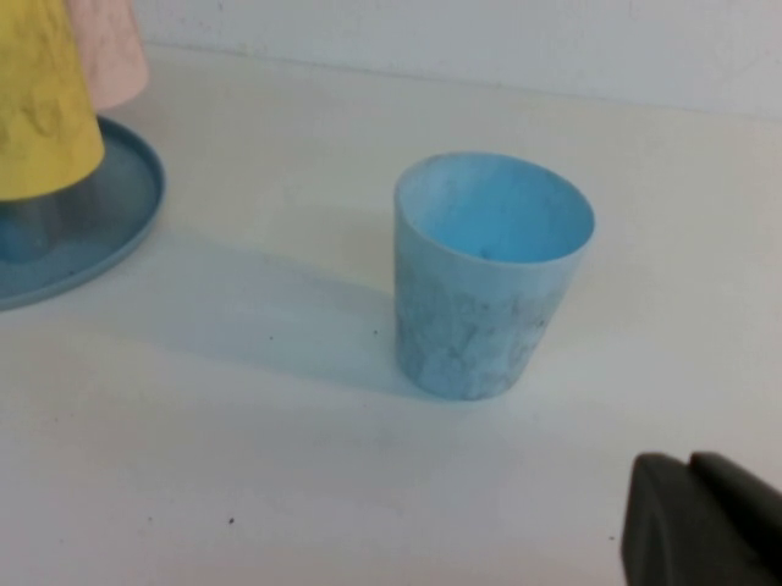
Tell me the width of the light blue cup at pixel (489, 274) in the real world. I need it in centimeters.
6.8 cm
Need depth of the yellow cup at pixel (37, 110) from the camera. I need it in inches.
11.4 in
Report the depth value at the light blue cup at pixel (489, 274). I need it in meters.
0.259 m
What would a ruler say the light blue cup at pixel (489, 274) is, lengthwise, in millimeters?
104 mm
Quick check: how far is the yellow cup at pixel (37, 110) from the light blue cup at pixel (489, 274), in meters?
0.185 m
